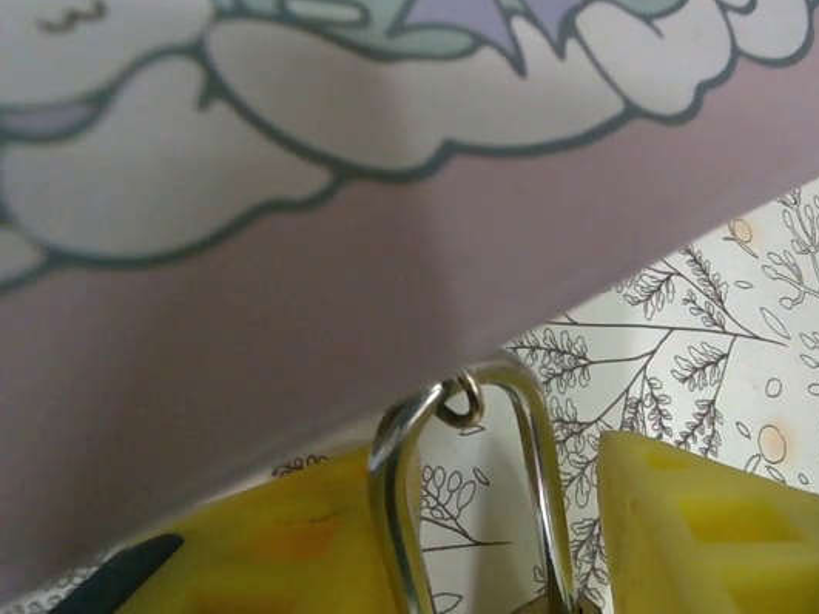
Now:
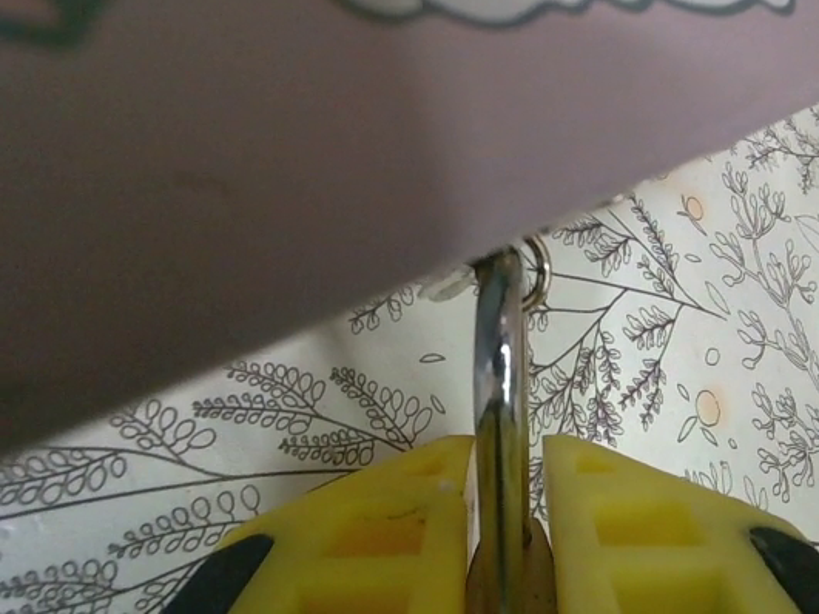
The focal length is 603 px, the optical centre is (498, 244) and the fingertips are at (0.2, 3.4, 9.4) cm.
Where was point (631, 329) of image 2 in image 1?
[680, 370]
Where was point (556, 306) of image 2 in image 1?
[597, 358]
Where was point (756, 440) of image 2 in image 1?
out of view
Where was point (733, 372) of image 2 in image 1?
[798, 401]
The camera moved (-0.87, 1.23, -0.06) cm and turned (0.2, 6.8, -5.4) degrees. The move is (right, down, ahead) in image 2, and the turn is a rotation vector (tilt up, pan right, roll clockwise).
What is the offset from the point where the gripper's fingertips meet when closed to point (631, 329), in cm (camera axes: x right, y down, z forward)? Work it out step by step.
Match in image 1: (680, 370)
Lens distortion: small
Corrected for the turn = (680, 370) rotated by (-0.2, -6.8, 5.4) degrees = (592, 382)
Parallax in y = 382 - 329 = 53 px
Pixels from centre = 382 - 244 = 138 px
Depth = (focal length × move down - pixels from centre × move ahead) / parallax = (603 × 1.23 - 138 × (-0.06)) / 53 = (741.69 - (-8.28)) / 53 = 749.97 / 53 = 14.2 cm
Right of the camera = (x - centre x) × depth / focal length = (631 - 498) × 14.2 / 603 = 3.1 cm
Down from the camera = (y - centre y) × depth / focal length = (329 - 244) × 14.2 / 603 = 2.0 cm
From the fingertips = (right, down, depth) - fingertips = (3.1, 2.0, 14.2) - (0.2, 3.4, 9.4) = (2.9, -1.4, 4.8) cm
Between the fingers? no
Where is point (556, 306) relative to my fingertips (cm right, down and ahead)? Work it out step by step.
Match in image 1: (597, 358)
Lens distortion: small
Corrected for the turn = (597, 358) rotated by (-0.2, -6.8, 5.4) degrees = (514, 364)
Parallax in y = 364 - 306 = 58 px
Pixels from centre = 364 - 244 = 120 px
Depth = (focal length × move down - pixels from centre × move ahead) / parallax = (603 × 1.23 - 120 × (-0.06)) / 58 = (741.69 - (-7.2)) / 58 = 748.89 / 58 = 12.9 cm
Right of the camera = (x - centre x) × depth / focal length = (556 - 498) × 12.9 / 603 = 1.2 cm
Down from the camera = (y - centre y) × depth / focal length = (306 - 244) × 12.9 / 603 = 1.3 cm
From the fingertips = (right, down, depth) - fingertips = (1.2, 1.3, 12.9) - (0.2, 3.4, 9.4) = (1.0, -2.1, 3.5) cm
Between the fingers? no
